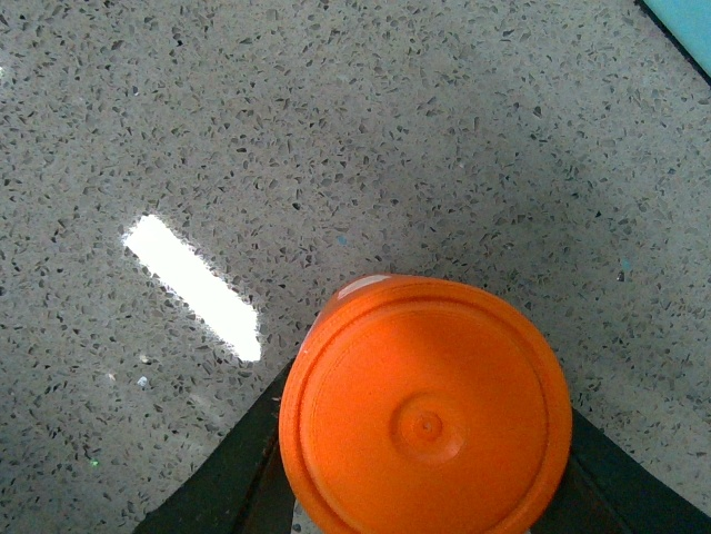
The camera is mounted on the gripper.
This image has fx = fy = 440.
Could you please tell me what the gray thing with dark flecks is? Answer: A speckled tabletop or similar surface
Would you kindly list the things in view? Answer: Orange object, speckled surface, black gripper fingers, teal item
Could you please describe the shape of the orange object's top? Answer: The top of the orange object is round.
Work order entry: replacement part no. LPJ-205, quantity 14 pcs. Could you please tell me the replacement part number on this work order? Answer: LPJ-205
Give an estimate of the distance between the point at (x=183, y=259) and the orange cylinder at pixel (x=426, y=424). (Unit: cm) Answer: ~10.0 centimetres
